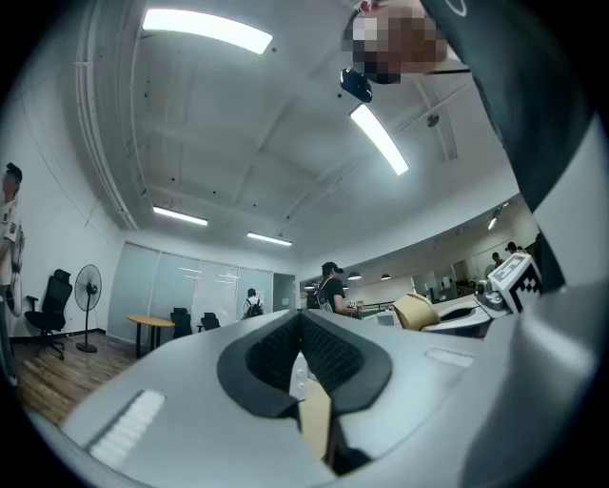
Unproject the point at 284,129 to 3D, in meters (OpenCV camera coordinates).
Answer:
(-0.346, -1.987, 2.121)

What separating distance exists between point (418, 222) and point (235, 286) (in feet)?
16.644

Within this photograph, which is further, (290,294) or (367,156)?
(290,294)

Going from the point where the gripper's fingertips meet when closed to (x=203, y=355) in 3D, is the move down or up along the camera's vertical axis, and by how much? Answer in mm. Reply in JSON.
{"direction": "down", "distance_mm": 24}

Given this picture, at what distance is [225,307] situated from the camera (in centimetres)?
358.8

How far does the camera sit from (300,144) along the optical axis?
94.88 inches

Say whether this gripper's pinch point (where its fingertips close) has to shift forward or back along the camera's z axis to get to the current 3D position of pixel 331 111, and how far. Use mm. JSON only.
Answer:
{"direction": "forward", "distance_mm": 1750}

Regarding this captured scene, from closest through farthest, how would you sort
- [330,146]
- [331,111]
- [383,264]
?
[331,111]
[330,146]
[383,264]

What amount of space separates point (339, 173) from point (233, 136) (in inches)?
91.83

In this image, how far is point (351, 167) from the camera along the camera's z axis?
2902 mm

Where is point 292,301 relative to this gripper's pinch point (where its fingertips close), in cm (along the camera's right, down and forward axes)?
(-42.5, 215.3, 499.2)

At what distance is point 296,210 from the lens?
416.1 cm

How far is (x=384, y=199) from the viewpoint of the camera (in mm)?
3391

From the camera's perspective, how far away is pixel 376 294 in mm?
6647

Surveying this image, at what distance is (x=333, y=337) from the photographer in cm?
9.3

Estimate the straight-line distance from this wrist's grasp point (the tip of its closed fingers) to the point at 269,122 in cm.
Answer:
274.7

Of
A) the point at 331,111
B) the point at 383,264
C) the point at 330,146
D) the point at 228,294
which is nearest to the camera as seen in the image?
the point at 331,111

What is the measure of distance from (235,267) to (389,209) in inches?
184.25

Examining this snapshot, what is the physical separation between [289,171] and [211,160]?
5.567ft

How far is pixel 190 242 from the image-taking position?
358.4cm

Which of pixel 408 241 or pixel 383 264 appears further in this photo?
pixel 383 264

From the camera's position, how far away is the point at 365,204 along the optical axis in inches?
151.18

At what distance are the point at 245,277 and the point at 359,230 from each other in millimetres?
3713

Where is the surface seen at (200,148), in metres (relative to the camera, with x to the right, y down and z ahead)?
(-2.042, -1.862, 2.164)

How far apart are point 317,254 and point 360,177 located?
2.851m

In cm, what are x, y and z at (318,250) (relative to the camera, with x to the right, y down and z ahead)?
(51.2, 27.5, 504.3)

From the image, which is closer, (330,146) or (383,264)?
(330,146)
